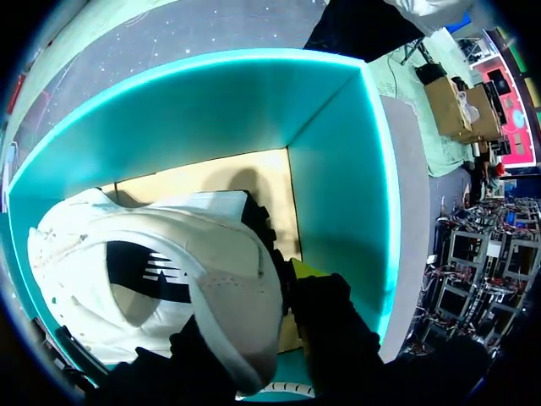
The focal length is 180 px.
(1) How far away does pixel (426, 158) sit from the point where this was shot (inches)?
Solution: 10
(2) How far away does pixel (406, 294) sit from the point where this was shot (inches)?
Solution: 10
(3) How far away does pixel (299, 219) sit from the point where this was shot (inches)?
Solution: 7
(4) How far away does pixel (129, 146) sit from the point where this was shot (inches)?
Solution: 3
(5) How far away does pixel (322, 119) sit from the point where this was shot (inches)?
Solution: 4
